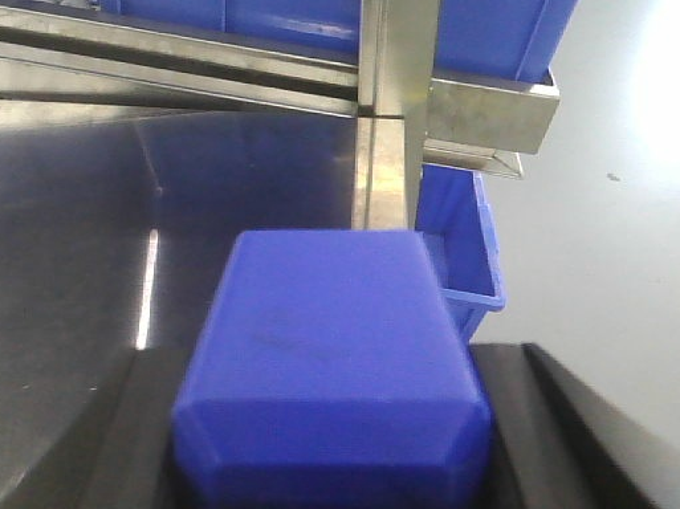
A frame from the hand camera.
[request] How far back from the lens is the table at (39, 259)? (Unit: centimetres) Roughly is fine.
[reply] Around 47 cm
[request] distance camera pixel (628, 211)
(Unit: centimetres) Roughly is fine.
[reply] Around 199 cm
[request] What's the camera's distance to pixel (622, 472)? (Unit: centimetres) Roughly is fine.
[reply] Around 8 cm
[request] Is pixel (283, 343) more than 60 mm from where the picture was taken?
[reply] Yes
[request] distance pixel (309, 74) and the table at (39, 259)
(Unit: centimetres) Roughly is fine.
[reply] Around 34 cm
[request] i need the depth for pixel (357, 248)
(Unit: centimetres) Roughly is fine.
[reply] Around 14 cm
